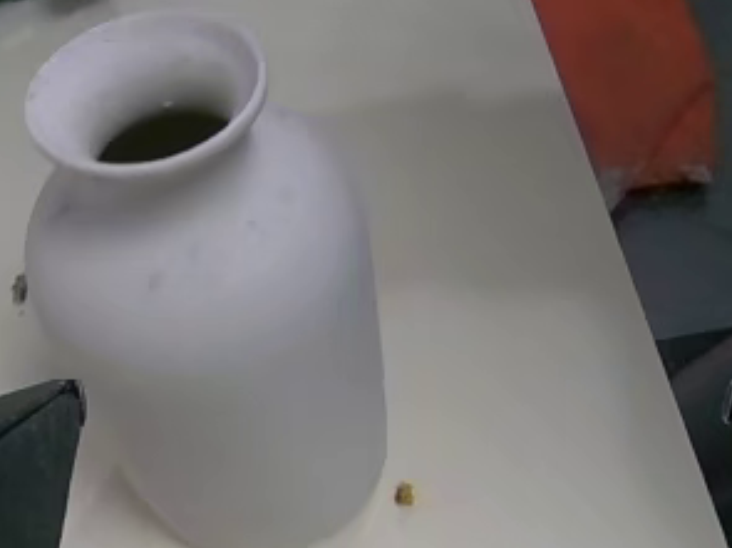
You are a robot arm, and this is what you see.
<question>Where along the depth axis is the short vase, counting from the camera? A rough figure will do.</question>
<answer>Around 19 cm</answer>
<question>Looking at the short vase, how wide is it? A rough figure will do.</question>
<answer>Around 7 cm</answer>
